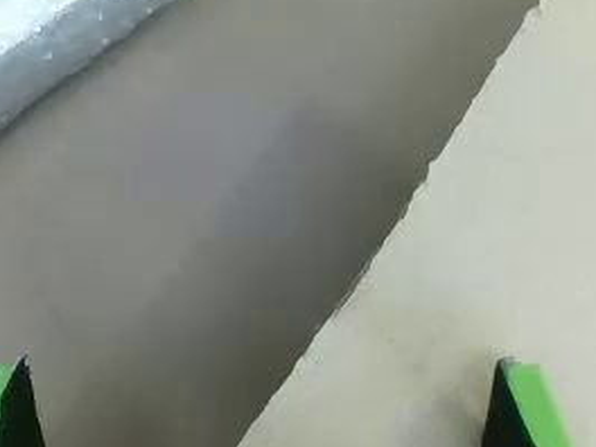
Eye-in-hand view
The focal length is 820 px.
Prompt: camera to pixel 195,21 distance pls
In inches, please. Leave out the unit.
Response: 10.2

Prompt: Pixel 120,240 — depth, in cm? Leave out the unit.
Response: 24.9

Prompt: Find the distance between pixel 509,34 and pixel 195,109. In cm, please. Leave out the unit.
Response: 11.6

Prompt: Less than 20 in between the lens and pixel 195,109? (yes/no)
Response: yes

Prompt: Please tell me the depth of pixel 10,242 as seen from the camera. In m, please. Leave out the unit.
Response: 0.243

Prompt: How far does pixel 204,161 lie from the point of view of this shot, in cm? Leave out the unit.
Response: 25.7

